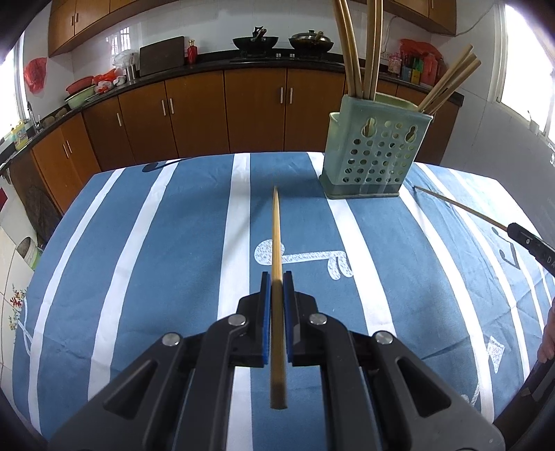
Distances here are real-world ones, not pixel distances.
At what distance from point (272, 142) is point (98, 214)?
1282 millimetres

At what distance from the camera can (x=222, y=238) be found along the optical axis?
0.230 m

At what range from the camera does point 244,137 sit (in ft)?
4.362

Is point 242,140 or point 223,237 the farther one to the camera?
point 242,140

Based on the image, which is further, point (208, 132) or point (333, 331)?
point (208, 132)

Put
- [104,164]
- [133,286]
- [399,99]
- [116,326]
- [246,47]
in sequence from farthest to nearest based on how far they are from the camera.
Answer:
[104,164], [246,47], [399,99], [133,286], [116,326]

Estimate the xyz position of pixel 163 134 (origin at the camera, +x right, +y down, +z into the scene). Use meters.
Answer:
(-0.774, -0.628, 1.205)

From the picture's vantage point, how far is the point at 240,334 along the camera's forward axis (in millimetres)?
71

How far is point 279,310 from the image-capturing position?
0.100 metres

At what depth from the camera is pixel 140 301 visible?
16.9cm

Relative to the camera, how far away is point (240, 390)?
0.125 meters

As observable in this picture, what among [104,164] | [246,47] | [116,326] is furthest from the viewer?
[104,164]

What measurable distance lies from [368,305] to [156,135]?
154.0cm

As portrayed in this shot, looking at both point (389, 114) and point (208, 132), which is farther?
point (208, 132)

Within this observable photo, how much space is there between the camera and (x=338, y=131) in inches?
8.96

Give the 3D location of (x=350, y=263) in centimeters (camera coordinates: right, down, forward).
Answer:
(7.8, 3.9, 21.2)

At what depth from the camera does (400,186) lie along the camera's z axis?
0.288 m

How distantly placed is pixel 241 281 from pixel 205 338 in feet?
0.429

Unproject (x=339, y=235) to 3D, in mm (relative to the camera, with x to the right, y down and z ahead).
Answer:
(72, 10, 240)

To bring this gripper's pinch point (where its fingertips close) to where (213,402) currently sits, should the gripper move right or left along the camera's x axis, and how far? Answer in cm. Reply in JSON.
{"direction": "left", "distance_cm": 1.6}

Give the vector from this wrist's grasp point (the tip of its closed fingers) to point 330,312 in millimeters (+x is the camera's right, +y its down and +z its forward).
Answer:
(47, 42, 44)

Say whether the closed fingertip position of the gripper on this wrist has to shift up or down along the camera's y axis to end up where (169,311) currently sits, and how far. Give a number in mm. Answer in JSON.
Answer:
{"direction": "down", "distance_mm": 43}

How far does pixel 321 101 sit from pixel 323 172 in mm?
1159

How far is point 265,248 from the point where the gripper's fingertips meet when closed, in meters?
0.094

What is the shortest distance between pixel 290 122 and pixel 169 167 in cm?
113.9

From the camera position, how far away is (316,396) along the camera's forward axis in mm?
123

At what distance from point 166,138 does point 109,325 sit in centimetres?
142.4
